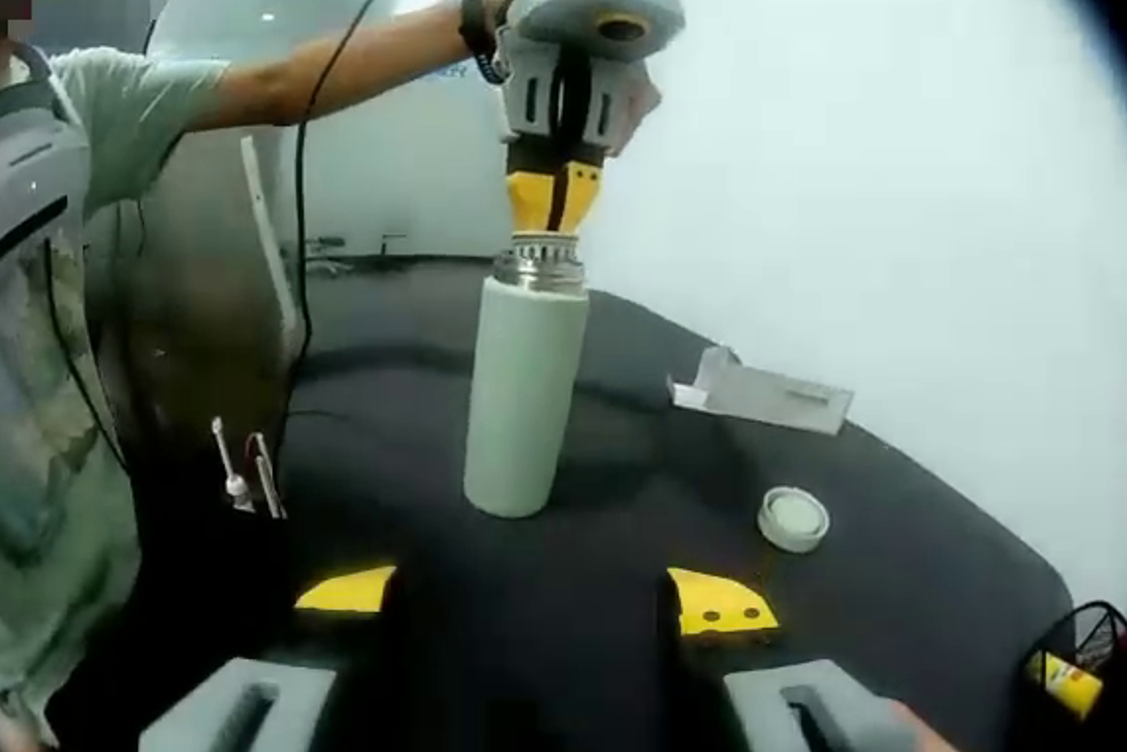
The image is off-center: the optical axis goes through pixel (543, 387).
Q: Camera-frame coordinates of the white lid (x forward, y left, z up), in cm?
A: [26.5, -19.7, -10.7]
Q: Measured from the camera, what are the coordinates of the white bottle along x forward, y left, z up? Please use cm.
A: [21.2, 0.2, 3.9]
